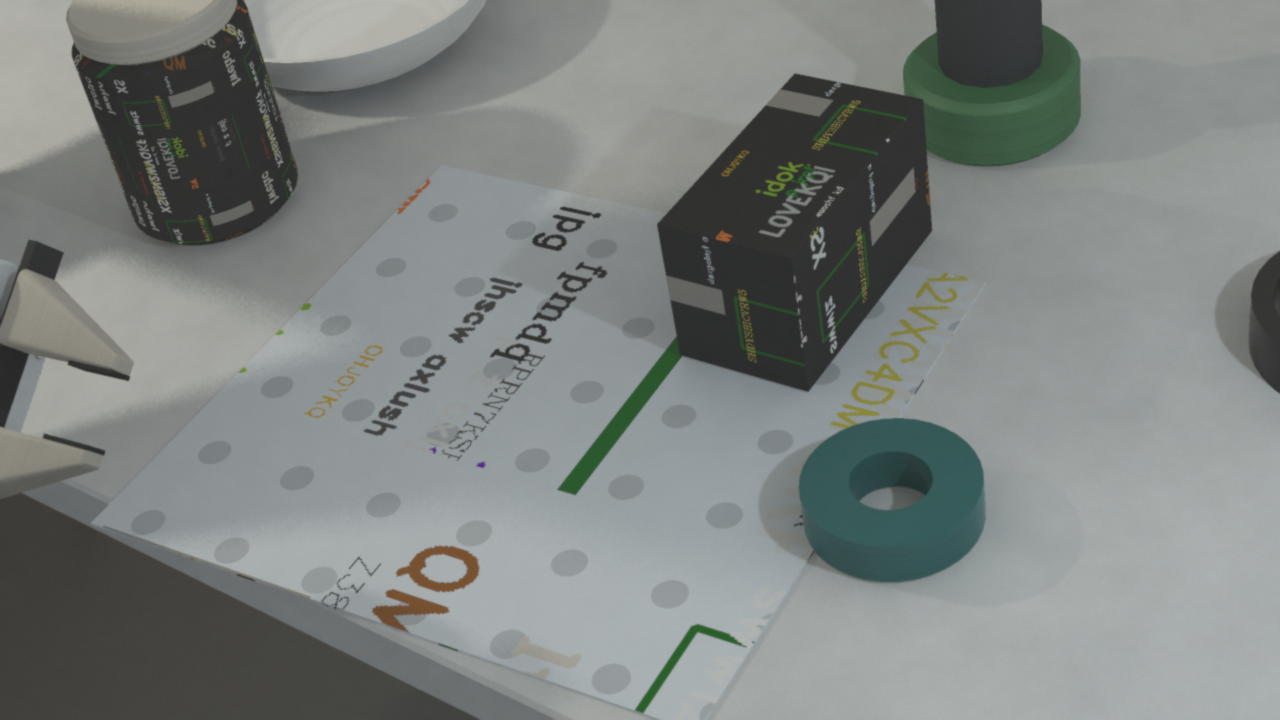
Guess how far the jar located at [184, 114] is from the lens. Use centimeters. -> 94.8 centimetres
Guess how far the box located at [798, 229] is from the lens. Use centimeters. -> 81.7 centimetres
Guess how far the surface at [947, 222] is from the lens. Use centimeters. -> 92.7 centimetres
Guess how far the surface at [1033, 408] is from the lens. Use centimeters. -> 82.5 centimetres
Guess how far the surface at [90, 73] is from the lens. Use centimeters. -> 94.3 centimetres
Guess how far the surface at [1229, 522] is from the lens. Use centimeters. -> 76.3 centimetres
What's the depth of the surface at [153, 692] in this frame in centimeters? -> 193.6 centimetres
